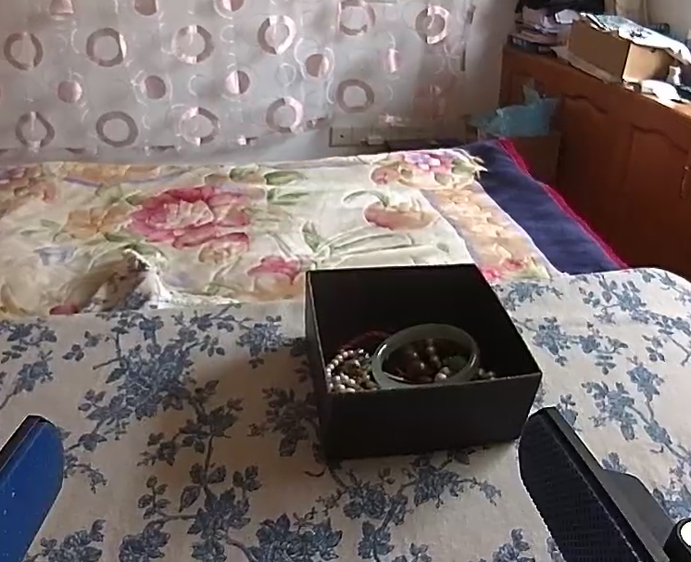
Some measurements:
[request] In this image, which is closer: the black open box @ [424, 415] or the floral quilt @ [220, 219]?
[reply] The black open box
[request] dist the black open box @ [424, 415] to the floral quilt @ [220, 219] in centimeters?
[reply] 98 centimetres
[request] So how far away from us is pixel [298, 376] in this picture in centimeters?
[reply] 39 centimetres
[request] How far is pixel [539, 197] to pixel [147, 47] in centimeters?
[reply] 146 centimetres
[request] Please determine how far apart pixel [331, 30] and pixel [103, 133] are. I need it in centimeters.
[reply] 96 centimetres
